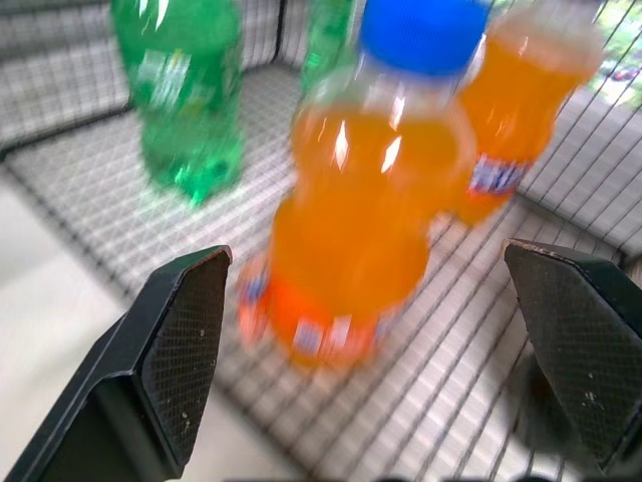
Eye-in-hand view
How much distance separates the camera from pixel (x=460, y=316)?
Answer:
23.5 centimeters
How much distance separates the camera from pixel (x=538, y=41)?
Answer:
19.2 centimeters
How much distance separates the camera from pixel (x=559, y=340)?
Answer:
7.9 centimeters
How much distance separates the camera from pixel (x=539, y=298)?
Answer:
8.7 centimeters
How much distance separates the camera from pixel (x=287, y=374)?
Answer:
19.3 centimeters
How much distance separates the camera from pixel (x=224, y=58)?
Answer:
20.2 centimeters
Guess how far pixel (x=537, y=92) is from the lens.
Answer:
20.0 centimeters
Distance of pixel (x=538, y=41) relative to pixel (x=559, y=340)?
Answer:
17.4 centimeters
